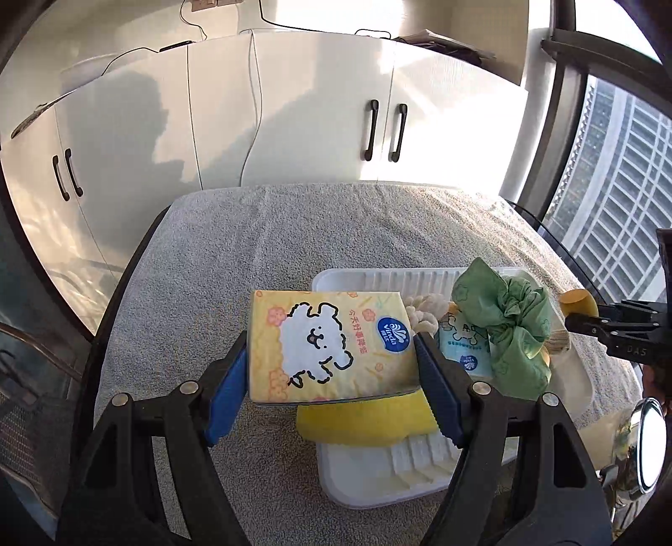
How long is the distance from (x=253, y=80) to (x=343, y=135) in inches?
8.15

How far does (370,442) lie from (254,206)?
1.135 ft

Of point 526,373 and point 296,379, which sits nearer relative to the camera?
point 296,379

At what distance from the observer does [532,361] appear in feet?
0.487

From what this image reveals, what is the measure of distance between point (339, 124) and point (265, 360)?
0.473 metres

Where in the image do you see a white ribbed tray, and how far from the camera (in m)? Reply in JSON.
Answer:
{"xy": [403, 279], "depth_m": 0.246}

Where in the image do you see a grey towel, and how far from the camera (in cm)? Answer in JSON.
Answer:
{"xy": [261, 235], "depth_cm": 31.6}

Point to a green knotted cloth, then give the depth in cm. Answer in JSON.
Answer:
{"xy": [508, 328], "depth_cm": 17.4}

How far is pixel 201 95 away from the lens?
35.0 centimetres

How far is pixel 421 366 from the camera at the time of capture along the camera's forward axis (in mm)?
100

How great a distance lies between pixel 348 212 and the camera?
14.78 inches

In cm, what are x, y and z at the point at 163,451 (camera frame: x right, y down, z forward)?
(-12.8, 13.7, 12.5)

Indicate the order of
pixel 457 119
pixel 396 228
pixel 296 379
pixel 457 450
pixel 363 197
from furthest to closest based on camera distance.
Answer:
1. pixel 457 119
2. pixel 363 197
3. pixel 396 228
4. pixel 457 450
5. pixel 296 379

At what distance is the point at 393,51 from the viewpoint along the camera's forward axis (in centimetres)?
35.0

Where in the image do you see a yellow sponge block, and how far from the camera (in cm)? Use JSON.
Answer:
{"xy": [361, 420], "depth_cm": 12.1}

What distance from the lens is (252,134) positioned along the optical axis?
1.407 ft

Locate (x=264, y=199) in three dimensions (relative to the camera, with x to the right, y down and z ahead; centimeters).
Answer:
(-10.9, -10.8, 38.8)

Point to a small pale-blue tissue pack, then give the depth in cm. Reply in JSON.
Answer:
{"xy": [462, 342], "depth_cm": 18.9}

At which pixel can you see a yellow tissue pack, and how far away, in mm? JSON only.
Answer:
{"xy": [330, 342], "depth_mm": 103}

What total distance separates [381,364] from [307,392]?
1.28 inches

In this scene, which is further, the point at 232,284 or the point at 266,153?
the point at 266,153

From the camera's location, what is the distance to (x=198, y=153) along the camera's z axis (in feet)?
1.406

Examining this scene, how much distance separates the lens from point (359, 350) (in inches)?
4.07
